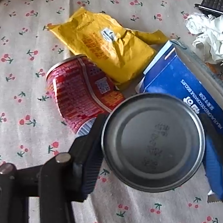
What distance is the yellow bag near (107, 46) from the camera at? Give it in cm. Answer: 21.9 cm
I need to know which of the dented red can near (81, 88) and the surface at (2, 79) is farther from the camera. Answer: the surface at (2, 79)
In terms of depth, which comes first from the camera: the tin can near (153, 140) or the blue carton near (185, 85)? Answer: the tin can
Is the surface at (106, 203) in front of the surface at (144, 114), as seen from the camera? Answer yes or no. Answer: no
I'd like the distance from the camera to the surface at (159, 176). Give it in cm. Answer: 9.4 cm
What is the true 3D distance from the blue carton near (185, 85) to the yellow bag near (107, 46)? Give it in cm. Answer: 10.4 cm
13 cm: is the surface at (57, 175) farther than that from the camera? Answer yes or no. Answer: no
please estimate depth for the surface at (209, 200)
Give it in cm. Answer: 16.3 cm
